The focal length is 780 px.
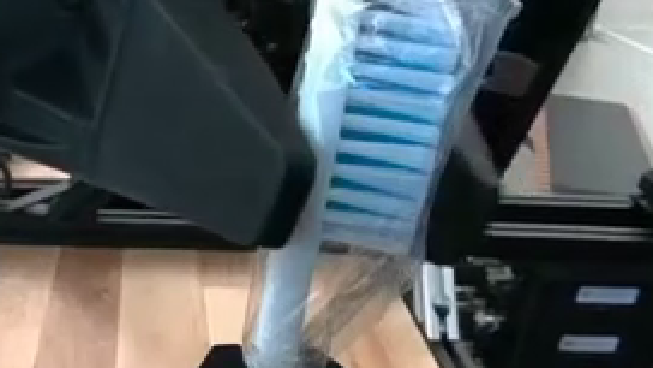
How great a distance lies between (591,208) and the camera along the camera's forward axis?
66.8cm

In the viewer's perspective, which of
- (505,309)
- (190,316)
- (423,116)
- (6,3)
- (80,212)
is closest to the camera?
(423,116)

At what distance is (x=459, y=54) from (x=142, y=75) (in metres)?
0.039

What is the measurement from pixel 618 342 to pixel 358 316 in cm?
59.8

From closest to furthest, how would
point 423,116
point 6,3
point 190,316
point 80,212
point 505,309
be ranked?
point 423,116 → point 6,3 → point 190,316 → point 80,212 → point 505,309

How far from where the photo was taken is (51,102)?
114 mm

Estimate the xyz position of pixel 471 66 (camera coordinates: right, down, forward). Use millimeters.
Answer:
(16, -13, 93)

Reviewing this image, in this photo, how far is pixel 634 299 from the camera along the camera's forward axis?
627mm

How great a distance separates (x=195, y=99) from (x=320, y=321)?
3.1 centimetres

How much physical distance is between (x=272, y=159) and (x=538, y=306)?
22.11 inches

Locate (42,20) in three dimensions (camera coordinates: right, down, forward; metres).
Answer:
(-0.043, -0.025, 0.114)

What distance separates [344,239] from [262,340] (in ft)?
0.051

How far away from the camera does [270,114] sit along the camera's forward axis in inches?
3.61

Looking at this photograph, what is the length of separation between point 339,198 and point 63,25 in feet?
0.168

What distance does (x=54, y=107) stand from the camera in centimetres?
11.3

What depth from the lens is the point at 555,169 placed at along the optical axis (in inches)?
124.86

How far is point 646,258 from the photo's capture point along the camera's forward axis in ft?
2.044

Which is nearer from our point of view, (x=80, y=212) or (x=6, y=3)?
(x=6, y=3)

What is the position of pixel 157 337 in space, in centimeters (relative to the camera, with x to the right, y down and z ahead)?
(-10.0, 9.1, 44.7)

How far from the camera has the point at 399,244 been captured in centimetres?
9.4

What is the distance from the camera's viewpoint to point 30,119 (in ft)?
0.385

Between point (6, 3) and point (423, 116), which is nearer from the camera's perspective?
point (423, 116)

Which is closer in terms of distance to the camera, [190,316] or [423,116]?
[423,116]
